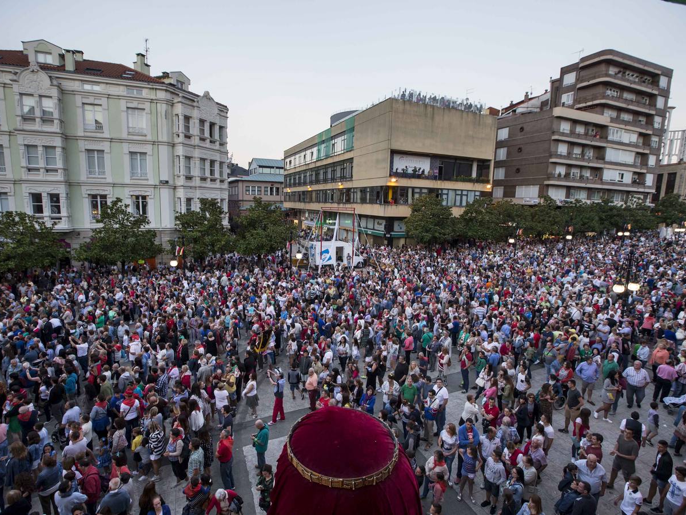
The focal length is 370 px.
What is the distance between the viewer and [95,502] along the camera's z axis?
6616mm

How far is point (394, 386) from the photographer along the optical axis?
9723mm

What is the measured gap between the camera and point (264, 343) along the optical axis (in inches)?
508

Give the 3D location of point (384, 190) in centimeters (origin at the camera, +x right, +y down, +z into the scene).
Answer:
(471, -762, 4244)

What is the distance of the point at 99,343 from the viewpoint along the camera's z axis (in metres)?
11.6

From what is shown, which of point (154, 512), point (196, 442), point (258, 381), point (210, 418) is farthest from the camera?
point (258, 381)

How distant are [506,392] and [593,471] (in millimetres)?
3206

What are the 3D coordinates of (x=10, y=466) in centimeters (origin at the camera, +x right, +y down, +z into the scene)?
(-609, 382, 659)

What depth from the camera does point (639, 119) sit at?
60.7m

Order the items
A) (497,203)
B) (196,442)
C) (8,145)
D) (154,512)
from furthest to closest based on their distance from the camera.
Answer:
(497,203) → (8,145) → (196,442) → (154,512)

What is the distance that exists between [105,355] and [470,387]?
37.2 feet

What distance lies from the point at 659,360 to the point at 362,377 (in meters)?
8.93

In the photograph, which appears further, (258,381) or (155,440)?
(258,381)

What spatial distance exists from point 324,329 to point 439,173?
35.1m

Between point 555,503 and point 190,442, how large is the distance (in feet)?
23.9

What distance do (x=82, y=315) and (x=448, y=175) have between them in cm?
4065

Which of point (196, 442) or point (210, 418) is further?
point (210, 418)

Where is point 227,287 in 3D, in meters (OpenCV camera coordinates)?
(-6.33, 1.65, 20.10)

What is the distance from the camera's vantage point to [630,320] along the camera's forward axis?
554 inches

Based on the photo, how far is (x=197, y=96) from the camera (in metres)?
31.6

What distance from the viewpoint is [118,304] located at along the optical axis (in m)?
17.2

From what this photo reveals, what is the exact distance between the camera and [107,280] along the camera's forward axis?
20.8 metres
